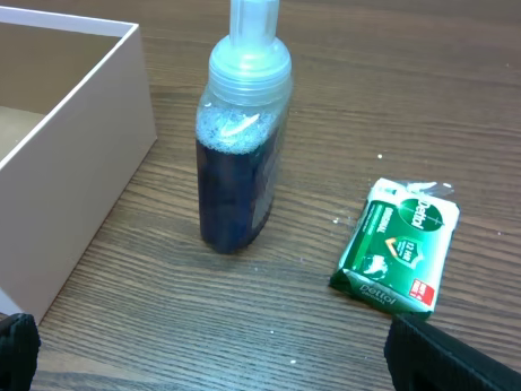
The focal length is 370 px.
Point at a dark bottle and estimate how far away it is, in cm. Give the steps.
Position in the image: (239, 159)
Edges: (196, 118), (282, 131)
Size in the image = sqrt((282 - 196)^2 + (131 - 118)^2) = 87 px
Physical size ≈ 4.2 cm
Distance from the camera = focal length * physical size / size in the image = 370 * 4.2 / 87 = 17.9 cm
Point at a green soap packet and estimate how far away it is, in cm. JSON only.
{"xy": [399, 242], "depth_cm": 22.4}
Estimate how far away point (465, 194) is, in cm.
28.6
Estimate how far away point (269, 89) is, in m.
0.160
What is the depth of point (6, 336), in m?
0.083
